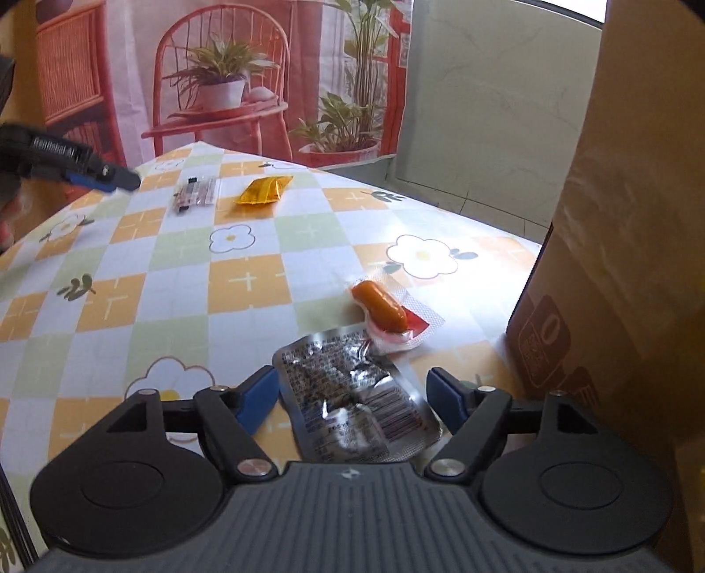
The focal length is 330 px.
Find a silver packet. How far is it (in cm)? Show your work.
Position in the image: (351, 407)
Endpoints: (291, 419), (407, 380)
Apparent size = √((407 − 291)² + (419 − 380)²) = 122 px
Actual size ≈ 6.1 cm
Depth = focal length × actual size / apparent size = 330 × 6.1 / 122 = 16.5 cm
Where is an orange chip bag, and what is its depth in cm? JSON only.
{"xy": [265, 190], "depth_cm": 29.4}
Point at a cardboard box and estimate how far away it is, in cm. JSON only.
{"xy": [608, 321], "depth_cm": 9.6}
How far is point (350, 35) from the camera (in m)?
0.826
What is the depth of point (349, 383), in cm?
15.9
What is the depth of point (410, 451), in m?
0.138
